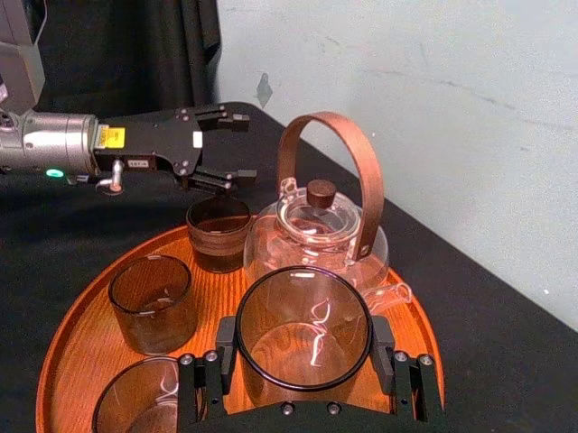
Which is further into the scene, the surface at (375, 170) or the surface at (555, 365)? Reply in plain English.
Looking at the surface at (375, 170) and the surface at (555, 365), the one further back is the surface at (555, 365).
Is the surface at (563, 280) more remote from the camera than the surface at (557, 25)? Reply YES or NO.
YES
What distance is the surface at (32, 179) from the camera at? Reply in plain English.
The distance between the lens and the surface at (32, 179) is 54.5 centimeters.
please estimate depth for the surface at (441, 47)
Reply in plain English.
The z-distance from the camera to the surface at (441, 47) is 40.7 centimeters.
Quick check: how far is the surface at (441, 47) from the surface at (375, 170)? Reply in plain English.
The surface at (441, 47) and the surface at (375, 170) are 24.8 centimeters apart.
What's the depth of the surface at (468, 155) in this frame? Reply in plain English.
The surface at (468, 155) appears at a camera distance of 41.4 centimeters.
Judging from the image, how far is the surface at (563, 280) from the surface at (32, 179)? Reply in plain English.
The real-world distance between the surface at (563, 280) and the surface at (32, 179) is approximately 71.5 centimeters.
